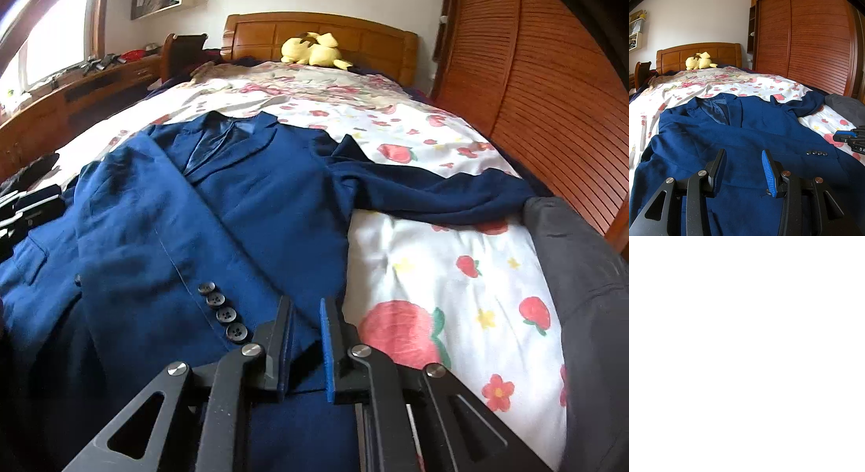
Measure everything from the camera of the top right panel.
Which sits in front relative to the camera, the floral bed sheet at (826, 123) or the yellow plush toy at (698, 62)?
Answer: The floral bed sheet.
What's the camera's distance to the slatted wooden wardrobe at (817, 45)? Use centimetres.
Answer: 64.8 cm.
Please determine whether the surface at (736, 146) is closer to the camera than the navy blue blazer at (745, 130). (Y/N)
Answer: Y.
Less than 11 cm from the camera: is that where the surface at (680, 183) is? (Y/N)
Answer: Y.
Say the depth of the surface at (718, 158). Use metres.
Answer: 0.091 m.
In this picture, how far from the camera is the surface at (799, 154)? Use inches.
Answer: 8.3 in.
